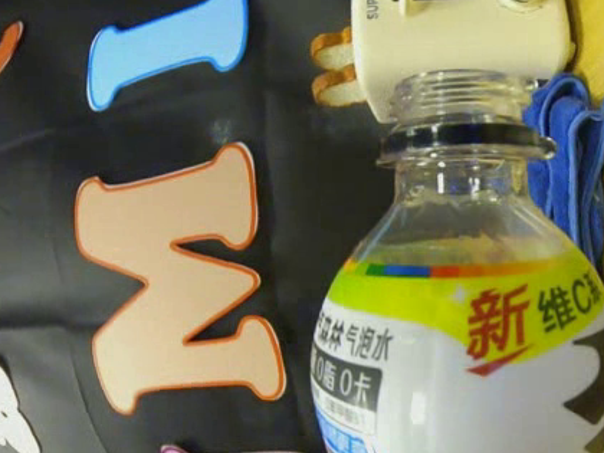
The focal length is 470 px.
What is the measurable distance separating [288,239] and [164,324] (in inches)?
9.27

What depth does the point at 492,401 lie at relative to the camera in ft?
0.199

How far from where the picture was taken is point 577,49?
0.915ft

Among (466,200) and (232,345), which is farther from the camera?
(232,345)

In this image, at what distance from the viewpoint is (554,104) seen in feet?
0.923

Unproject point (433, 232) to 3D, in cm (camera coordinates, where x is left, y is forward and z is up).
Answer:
(-2.4, 8.1, -0.1)

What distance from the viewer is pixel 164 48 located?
68.1 centimetres

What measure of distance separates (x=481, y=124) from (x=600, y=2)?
265 mm

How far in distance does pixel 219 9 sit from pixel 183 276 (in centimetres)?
45.3

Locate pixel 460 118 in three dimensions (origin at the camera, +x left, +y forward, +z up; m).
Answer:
(-0.029, 0.084, 0.025)

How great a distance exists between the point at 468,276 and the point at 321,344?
31 millimetres

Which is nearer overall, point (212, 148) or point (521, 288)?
point (521, 288)

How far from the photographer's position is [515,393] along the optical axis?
6.0 centimetres

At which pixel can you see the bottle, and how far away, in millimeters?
(470,401), 62 millimeters

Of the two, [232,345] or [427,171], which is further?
[232,345]

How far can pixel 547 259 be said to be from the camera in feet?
0.233

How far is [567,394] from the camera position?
59 millimetres

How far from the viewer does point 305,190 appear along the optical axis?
617 millimetres
